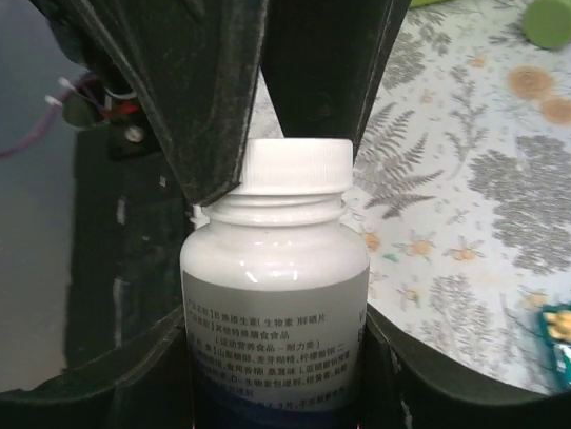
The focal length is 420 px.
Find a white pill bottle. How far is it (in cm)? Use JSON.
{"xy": [275, 272], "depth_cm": 9.1}
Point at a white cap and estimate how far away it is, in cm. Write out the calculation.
Position in the image: (282, 167)
Edge pixels: (291, 138), (291, 194)
Size in the image = 194 - 138 = 56 px
True size: about 1.2 cm
Depth = focal length * true size / size in the image = 420 * 1.2 / 56 = 9.0 cm
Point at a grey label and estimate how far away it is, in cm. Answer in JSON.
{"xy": [279, 348], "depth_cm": 9.4}
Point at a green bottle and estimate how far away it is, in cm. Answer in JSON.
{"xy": [553, 17], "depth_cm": 37.1}
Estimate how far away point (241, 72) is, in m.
0.075
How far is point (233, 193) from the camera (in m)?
0.090
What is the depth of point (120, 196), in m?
0.427
